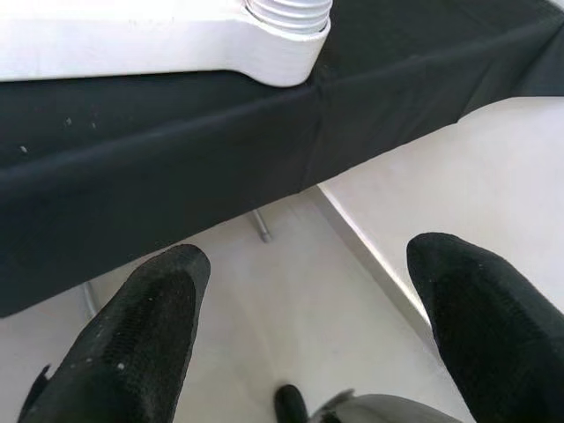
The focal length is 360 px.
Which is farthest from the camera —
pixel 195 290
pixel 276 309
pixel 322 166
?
pixel 276 309

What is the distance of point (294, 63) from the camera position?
22.9cm

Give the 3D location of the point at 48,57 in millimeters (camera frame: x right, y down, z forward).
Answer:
(-121, -80, 184)

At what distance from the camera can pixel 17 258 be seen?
0.219m

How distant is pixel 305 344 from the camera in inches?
34.30

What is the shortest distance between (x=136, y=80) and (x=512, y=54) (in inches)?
16.96

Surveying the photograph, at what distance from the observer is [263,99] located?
244mm

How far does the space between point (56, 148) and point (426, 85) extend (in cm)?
32.0

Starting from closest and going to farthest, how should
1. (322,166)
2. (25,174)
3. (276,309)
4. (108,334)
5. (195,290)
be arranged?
(108,334) → (195,290) → (25,174) → (322,166) → (276,309)

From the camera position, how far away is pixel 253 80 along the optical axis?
24.8cm

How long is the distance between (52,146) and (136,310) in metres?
0.163

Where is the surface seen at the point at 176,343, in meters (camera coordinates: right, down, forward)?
(-0.023, 0.028, 0.076)

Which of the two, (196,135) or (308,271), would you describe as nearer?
(196,135)

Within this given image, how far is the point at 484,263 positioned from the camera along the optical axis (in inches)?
3.01

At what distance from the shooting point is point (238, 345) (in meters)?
0.841

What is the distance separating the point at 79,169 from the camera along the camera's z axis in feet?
0.649

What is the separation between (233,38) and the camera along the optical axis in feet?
0.703

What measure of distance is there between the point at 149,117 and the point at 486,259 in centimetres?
19.3

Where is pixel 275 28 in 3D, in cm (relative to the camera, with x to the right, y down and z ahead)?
(-0.5, -10.9, 21.2)

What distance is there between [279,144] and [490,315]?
23.4 cm

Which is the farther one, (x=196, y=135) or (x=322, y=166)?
(x=322, y=166)

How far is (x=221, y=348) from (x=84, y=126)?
2.405 ft
